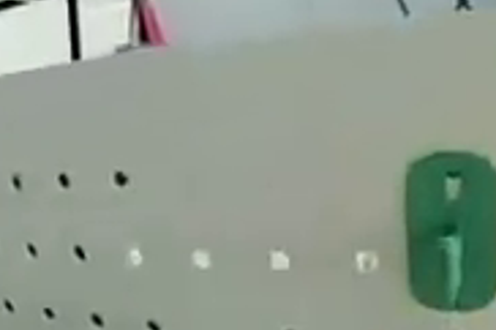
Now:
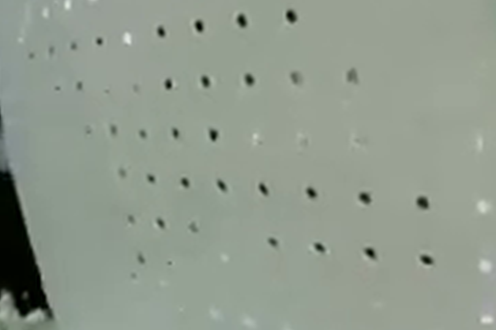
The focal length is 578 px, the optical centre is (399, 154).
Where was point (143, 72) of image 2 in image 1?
out of view
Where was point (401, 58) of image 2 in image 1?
[284, 323]
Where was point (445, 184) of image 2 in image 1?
out of view
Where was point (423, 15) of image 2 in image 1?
[308, 275]
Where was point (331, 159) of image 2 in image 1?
out of view
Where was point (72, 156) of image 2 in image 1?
out of view
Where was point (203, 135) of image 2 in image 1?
out of view
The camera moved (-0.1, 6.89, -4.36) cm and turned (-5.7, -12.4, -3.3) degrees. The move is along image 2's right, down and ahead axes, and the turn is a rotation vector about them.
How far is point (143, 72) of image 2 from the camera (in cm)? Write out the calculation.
In image 1: out of view, so can't triangulate
Depth by eye ≈ 27.2 cm
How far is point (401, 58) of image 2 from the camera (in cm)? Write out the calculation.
In image 1: (284, 323)
Lens distortion: too large to triangulate
Depth by eye ≈ 21.6 cm
